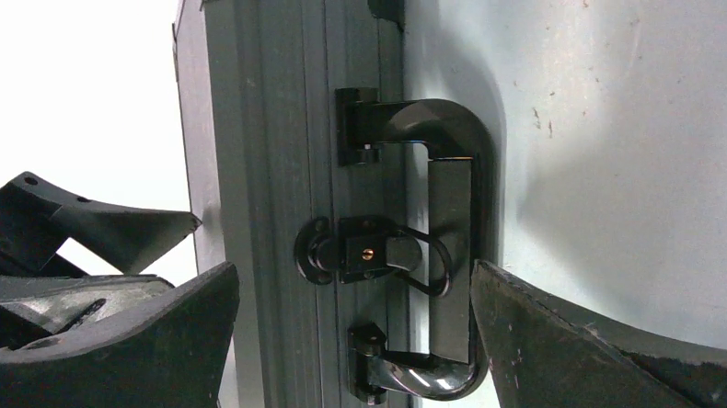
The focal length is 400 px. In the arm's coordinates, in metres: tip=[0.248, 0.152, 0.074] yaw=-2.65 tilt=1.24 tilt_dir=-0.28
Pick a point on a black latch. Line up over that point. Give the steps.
Black latch: at (373, 250)
Where the gripper would land: (445, 255)
Error right in the image ≈ -0.035 m
Error up in the image ≈ -0.004 m
Image right, in the arm's axes = (cos(yaw), sin(yaw)) = (cos(-2.65), sin(-2.65)) = (-0.882, -0.472)
Image up, in the arm's axes = (-sin(yaw), cos(yaw)) = (0.472, -0.882)
Move = error right × image right + error up × image up = -0.035 × (-0.882, -0.472) + (-0.004) × (0.472, -0.882) = (0.029, 0.020) m
Target = tip + move = (0.248, 0.152) + (0.029, 0.020) = (0.277, 0.172) m
Distance to move = √(0.029² + 0.020²) = 0.035 m
Lined up before moving (within 0.02 m)? 0.035 ≥ 0.02, so no
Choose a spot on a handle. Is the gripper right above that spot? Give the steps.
Handle: at (434, 123)
Where the gripper would land: (445, 255)
Error right in the image ≈ -0.004 m
Error up in the image ≈ 0.054 m
Image right, in the arm's axes = (cos(yaw), sin(yaw)) = (cos(-2.65), sin(-2.65)) = (-0.882, -0.472)
Image up, in the arm's axes = (-sin(yaw), cos(yaw)) = (0.472, -0.882)
Move = error right × image right + error up × image up = -0.004 × (-0.882, -0.472) + 0.054 × (0.472, -0.882) = (0.029, -0.046) m
Target = tip + move = (0.248, 0.152) + (0.029, -0.046) = (0.277, 0.106) m
Distance to move = √(0.029² + (-0.046)²) = 0.054 m
Lined up (within 0.02 m)? 0.054 ≥ 0.02, so no
